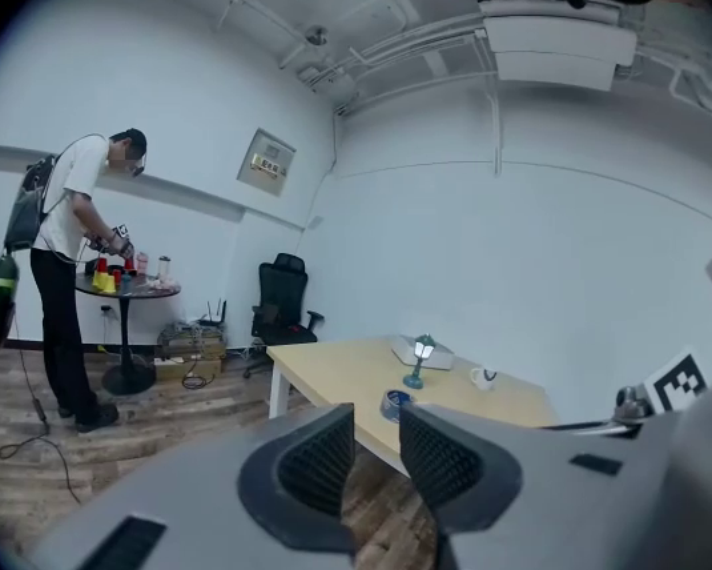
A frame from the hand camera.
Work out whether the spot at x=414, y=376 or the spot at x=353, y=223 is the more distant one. spot at x=353, y=223
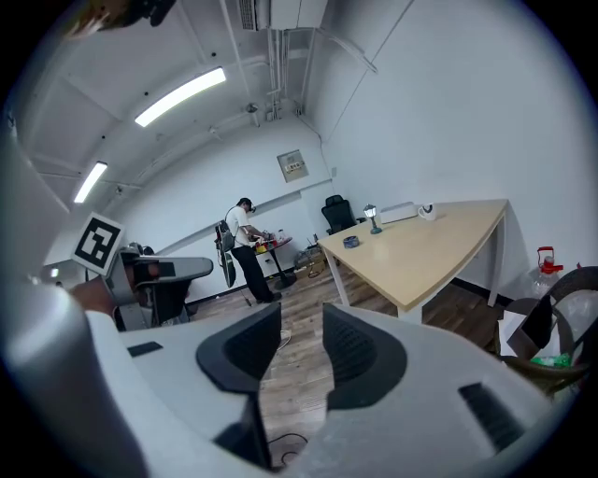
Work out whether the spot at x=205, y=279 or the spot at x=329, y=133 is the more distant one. spot at x=205, y=279
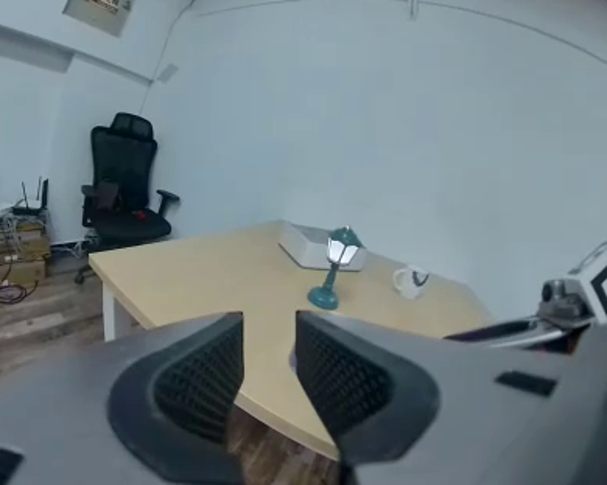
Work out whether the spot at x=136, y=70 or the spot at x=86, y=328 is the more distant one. spot at x=136, y=70
